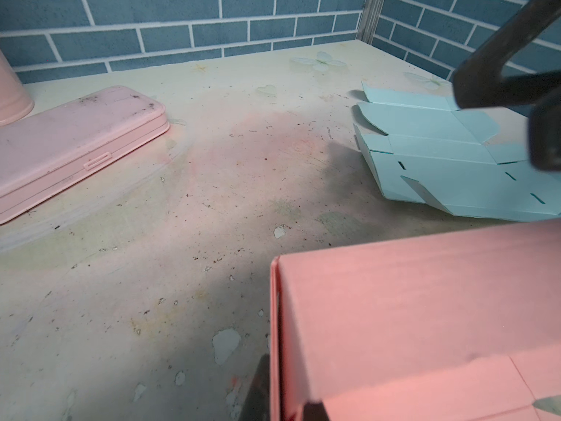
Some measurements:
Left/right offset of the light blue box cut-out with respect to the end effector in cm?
Right by 20.6 cm.
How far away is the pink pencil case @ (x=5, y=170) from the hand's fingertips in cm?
27.8 cm.
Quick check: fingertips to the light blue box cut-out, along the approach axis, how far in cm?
25.9 cm.
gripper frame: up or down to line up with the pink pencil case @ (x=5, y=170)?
Up.
